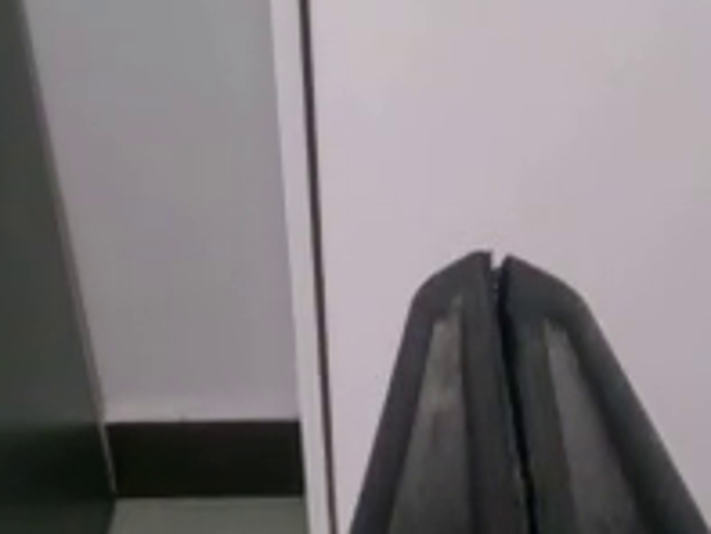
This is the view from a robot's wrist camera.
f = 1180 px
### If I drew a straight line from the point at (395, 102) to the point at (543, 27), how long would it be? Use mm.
~55 millimeters

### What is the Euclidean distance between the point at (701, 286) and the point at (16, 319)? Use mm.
~363 millimeters

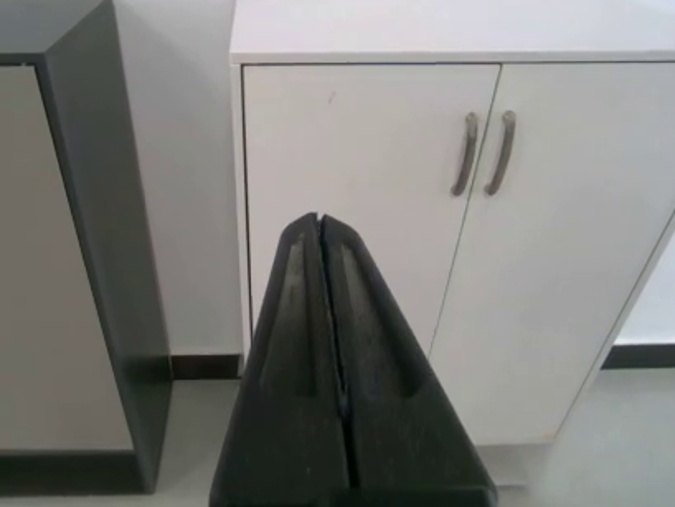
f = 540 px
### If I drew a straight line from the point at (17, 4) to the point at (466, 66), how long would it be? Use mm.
~499 millimeters

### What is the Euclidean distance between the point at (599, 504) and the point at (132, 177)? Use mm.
~911 millimeters

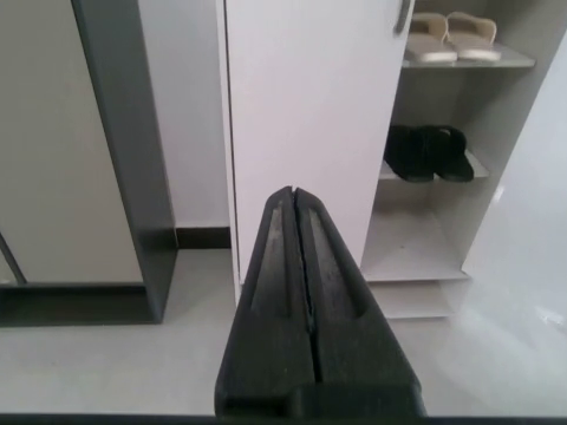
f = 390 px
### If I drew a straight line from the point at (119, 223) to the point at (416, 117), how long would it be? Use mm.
~627 millimeters

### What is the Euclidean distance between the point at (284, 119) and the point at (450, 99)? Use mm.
~451 millimeters

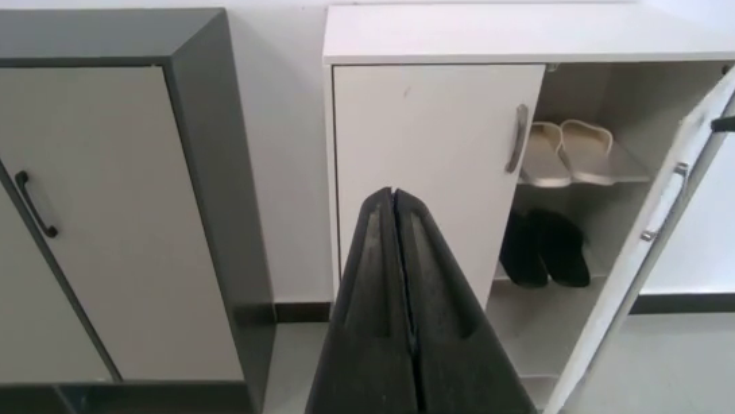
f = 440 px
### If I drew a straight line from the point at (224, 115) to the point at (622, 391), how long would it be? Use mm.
~958 millimeters

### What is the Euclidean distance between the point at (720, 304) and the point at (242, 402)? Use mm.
~1146 millimeters

